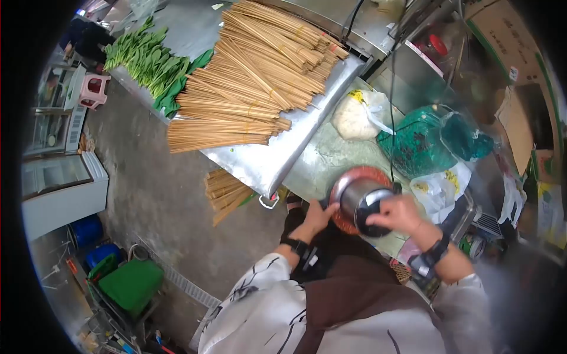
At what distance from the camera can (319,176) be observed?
707 mm

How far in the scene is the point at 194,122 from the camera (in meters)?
0.528

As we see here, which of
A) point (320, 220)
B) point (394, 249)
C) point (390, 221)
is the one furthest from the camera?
point (394, 249)

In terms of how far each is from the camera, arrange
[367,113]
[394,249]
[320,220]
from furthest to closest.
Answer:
[394,249]
[367,113]
[320,220]

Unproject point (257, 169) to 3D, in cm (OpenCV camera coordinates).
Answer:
(-14.2, -3.0, 57.4)

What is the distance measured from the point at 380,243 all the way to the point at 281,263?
0.617 m

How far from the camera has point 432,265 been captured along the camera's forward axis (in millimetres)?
271

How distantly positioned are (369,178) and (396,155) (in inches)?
6.20

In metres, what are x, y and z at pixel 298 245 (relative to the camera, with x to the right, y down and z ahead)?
(-0.007, 0.156, 0.405)

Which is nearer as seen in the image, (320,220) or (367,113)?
(320,220)

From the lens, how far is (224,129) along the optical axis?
0.526 meters

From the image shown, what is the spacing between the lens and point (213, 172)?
0.877 m

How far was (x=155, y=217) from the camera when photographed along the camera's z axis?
1275 millimetres

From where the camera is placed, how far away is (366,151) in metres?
0.708

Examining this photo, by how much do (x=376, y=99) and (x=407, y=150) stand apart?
0.246 metres

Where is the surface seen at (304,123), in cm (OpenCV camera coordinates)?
(1.1, -18.0, 57.6)

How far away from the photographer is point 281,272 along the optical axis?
1.116 ft

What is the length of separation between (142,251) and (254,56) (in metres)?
2.255

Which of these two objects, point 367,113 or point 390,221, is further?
point 367,113

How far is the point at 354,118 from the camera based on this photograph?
59.9 centimetres

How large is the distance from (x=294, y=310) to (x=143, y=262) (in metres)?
2.409

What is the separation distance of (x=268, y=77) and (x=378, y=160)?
534mm

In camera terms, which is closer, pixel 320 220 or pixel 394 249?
pixel 320 220
